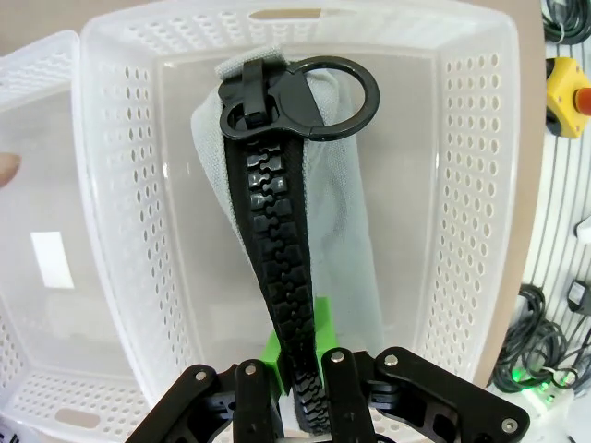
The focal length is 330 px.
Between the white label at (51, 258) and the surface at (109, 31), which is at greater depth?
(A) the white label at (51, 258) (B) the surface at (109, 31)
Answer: A
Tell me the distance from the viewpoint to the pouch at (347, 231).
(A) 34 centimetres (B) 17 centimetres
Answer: B
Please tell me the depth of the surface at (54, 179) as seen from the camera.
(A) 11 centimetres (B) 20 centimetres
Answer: B
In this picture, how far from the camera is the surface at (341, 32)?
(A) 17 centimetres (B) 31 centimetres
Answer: A
